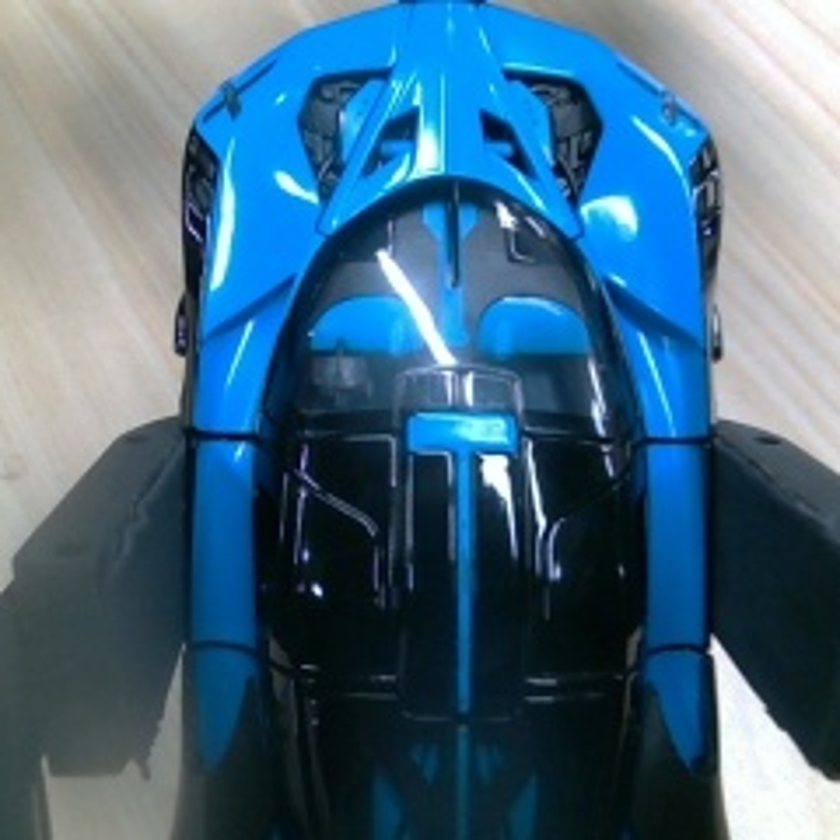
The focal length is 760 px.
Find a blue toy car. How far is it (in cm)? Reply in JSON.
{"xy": [449, 330], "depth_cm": 7.9}
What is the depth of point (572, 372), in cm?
7.8
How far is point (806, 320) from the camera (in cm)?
16.3
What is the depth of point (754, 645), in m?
0.076
